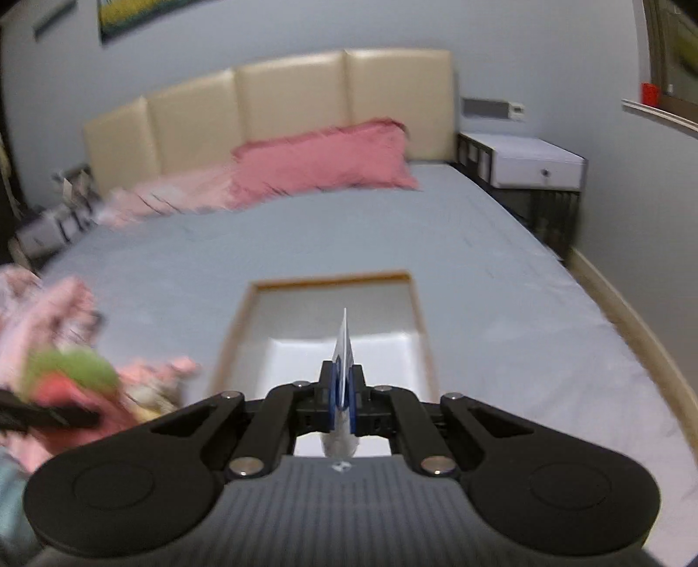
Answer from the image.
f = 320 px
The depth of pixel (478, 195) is 903 mm.
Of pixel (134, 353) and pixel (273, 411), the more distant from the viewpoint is pixel (134, 353).
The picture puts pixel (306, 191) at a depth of 1028 mm.
